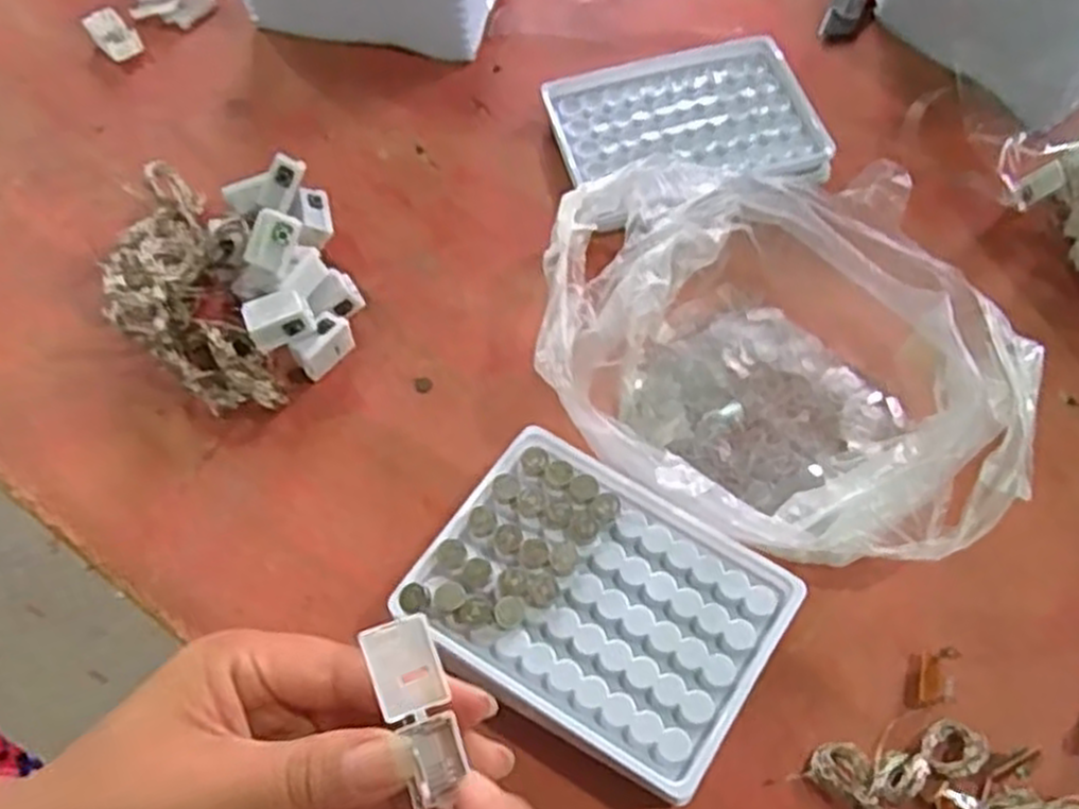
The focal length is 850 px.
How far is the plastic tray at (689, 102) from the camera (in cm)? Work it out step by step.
Opposite edges: (546, 114), (815, 110)
Real size ~ 14.1 cm
Size in the image = sqrt((815 - 546)**2 + (114 - 110)**2) = 269 px
Distance from the camera = focal length * real size / size in the image = 850 * 14.1 / 269 = 44.6 cm
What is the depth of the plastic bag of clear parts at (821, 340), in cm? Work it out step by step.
Opposite edges: (534, 356), (1045, 356)
Real size ~ 21.9 cm
Size in the image = 1045 - 534 = 511 px
Distance from the camera = focal length * real size / size in the image = 850 * 21.9 / 511 = 36.4 cm
